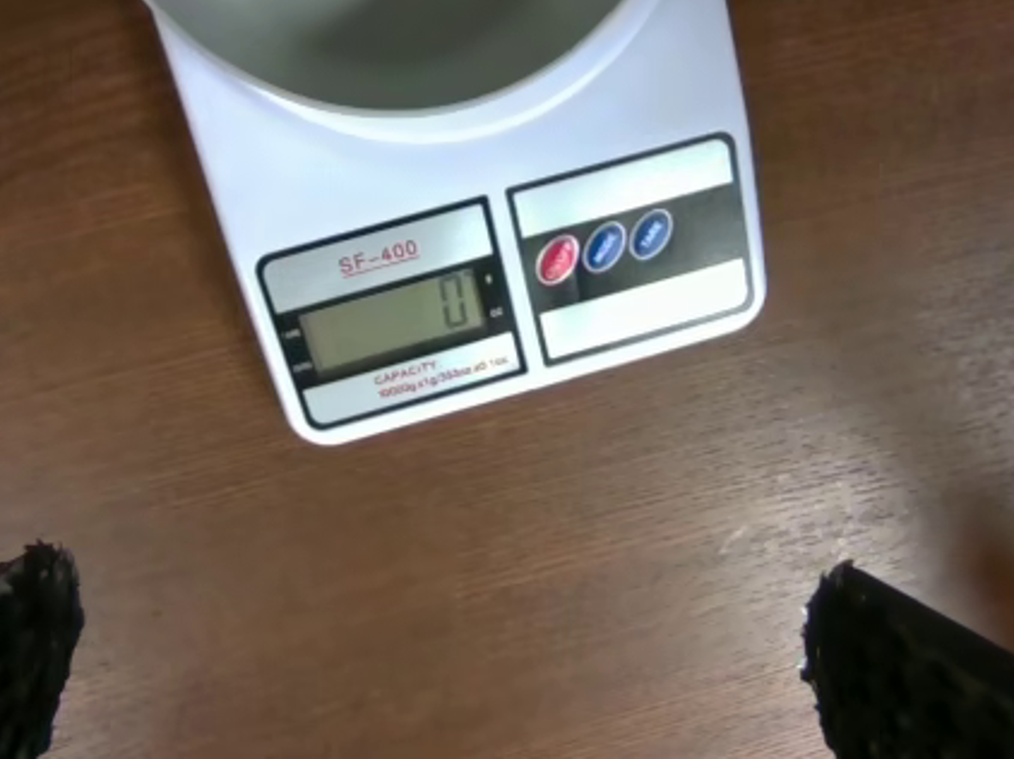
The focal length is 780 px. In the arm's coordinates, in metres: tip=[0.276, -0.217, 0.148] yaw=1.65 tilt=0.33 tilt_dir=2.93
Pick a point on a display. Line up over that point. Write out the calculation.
Display: at (356, 330)
Going straight down, the gripper lands at: (408, 374)
Offset right in the image ≈ -0.015 m
Offset up in the image ≈ 0.014 m
Image right, in the arm's axes = (cos(yaw), sin(yaw)) = (cos(1.65), sin(1.65)) = (-0.079, 0.997)
Image up, in the arm's axes = (-sin(yaw), cos(yaw)) = (-0.997, -0.079)
Move = offset right × image right + offset up × image up = -0.015 × (-0.079, 0.997) + 0.014 × (-0.997, -0.079) = (-0.013, -0.016) m
Target = tip + move = (0.276, -0.217) + (-0.013, -0.016) = (0.263, -0.233) m
Length of the move = √((-0.013)² + (-0.016)²) = 0.021 m
Lined up before the move (within 0.02 m)? 0.021 ≥ 0.02, so no
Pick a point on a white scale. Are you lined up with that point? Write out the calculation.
White scale: at (500, 263)
Going straight down, the gripper lands at: (408, 374)
Offset right in the image ≈ 0.027 m
Offset up in the image ≈ 0.034 m
Image right, in the arm's axes = (cos(yaw), sin(yaw)) = (cos(1.65), sin(1.65)) = (-0.079, 0.997)
Image up, in the arm's axes = (-sin(yaw), cos(yaw)) = (-0.997, -0.079)
Move = offset right × image right + offset up × image up = 0.027 × (-0.079, 0.997) + 0.034 × (-0.997, -0.079) = (-0.036, 0.024) m
Target = tip + move = (0.276, -0.217) + (-0.036, 0.024) = (0.240, -0.193) m
Length of the move = √((-0.036)² + 0.024²) = 0.043 m
Lined up (within 0.02 m)? 0.043 ≥ 0.02, so no
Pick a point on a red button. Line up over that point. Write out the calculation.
Red button: at (561, 253)
Going straight down, the gripper lands at: (408, 374)
Offset right in the image ≈ 0.044 m
Offset up in the image ≈ 0.037 m
Image right, in the arm's axes = (cos(yaw), sin(yaw)) = (cos(1.65), sin(1.65)) = (-0.079, 0.997)
Image up, in the arm's axes = (-sin(yaw), cos(yaw)) = (-0.997, -0.079)
Move = offset right × image right + offset up × image up = 0.044 × (-0.079, 0.997) + 0.037 × (-0.997, -0.079) = (-0.040, 0.041) m
Target = tip + move = (0.276, -0.217) + (-0.040, 0.041) = (0.236, -0.176) m
Length of the move = √((-0.040)² + 0.041²) = 0.057 m
Lined up before the move (within 0.02 m)? 0.057 ≥ 0.02, so no
